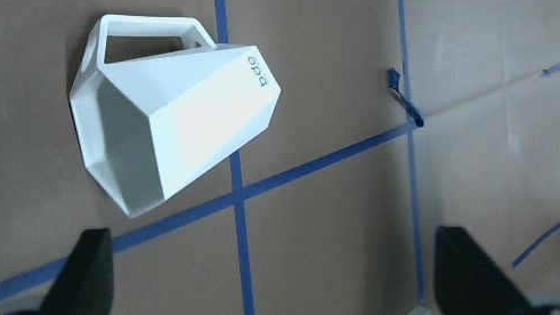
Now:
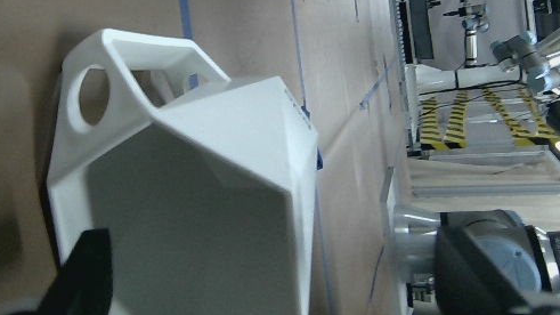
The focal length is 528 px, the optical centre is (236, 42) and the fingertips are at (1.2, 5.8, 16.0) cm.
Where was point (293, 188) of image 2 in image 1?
[150, 116]
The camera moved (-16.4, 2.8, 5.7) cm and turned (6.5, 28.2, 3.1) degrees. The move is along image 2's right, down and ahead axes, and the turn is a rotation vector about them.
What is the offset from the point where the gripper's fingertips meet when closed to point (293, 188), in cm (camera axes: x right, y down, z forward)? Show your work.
Same point in image 1: (150, 116)
Lens distortion: small
Without the rotation = (150, 116) rotated by (-6.5, -28.2, -3.1) degrees = (-168, 220)
Shift in x = -168 - 293 = -461 px
Pixels from centre = -168 - 236 = -404 px
Depth = (focal length * move right - pixels from centre * move ahead) / shift = (528 * (-16.4) - (-404) * 5.7) / (-461) = (-8659.2 - (-2302.8)) / (-461) = -6356.4 / (-461) = 13.8 cm
Right of the camera = (x - centre x) * depth / focal length = (293 - 236) * 13.8 / 528 = 1.5 cm
Down from the camera = (y - centre y) * depth / focal length = (188 - 42) * 13.8 / 528 = 3.8 cm
From the fingertips = (right, down, depth) - fingertips = (1.5, 3.8, 13.8) - (1.2, 5.8, 16.0) = (0.3, -2.0, -2.2) cm
If I closed now, would that point be between the fingertips? no
